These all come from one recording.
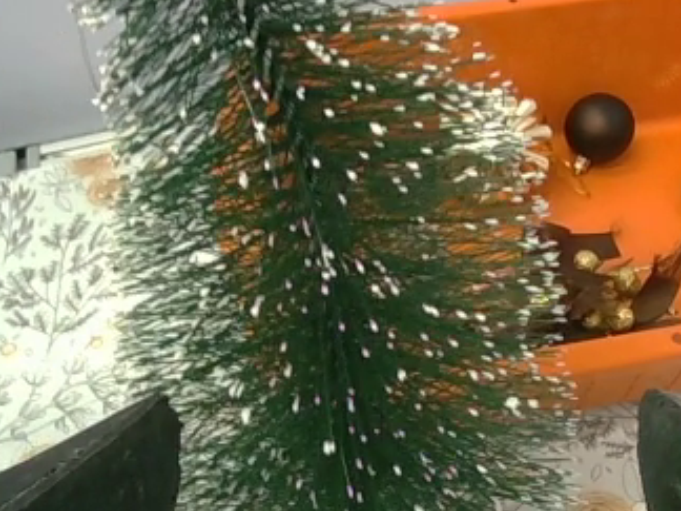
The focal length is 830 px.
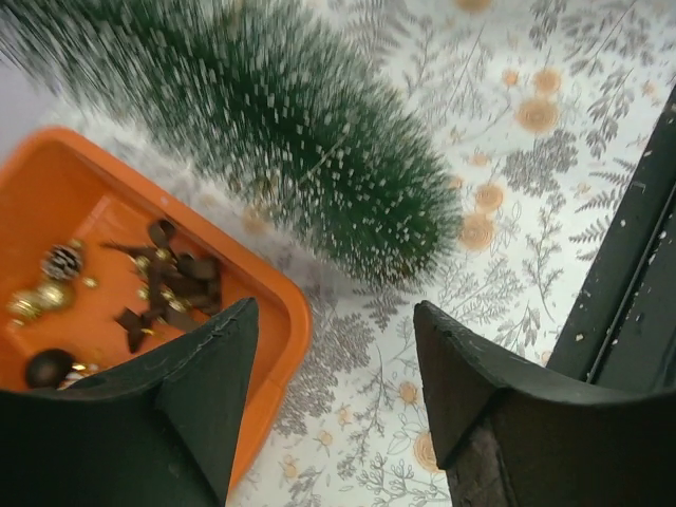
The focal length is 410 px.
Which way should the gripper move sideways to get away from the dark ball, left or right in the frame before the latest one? Left
